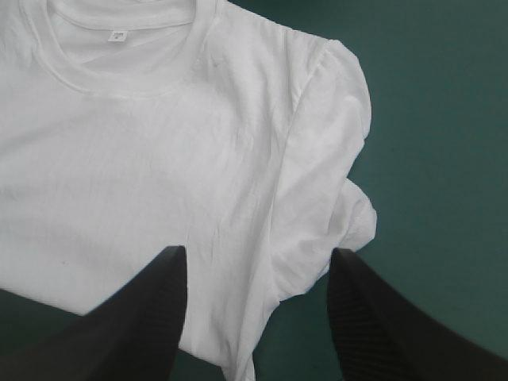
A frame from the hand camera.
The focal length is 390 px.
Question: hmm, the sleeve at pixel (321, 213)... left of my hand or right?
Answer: right

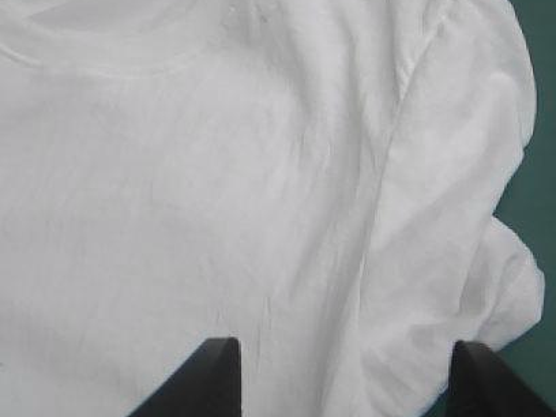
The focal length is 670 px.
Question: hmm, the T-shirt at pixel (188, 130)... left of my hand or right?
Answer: left

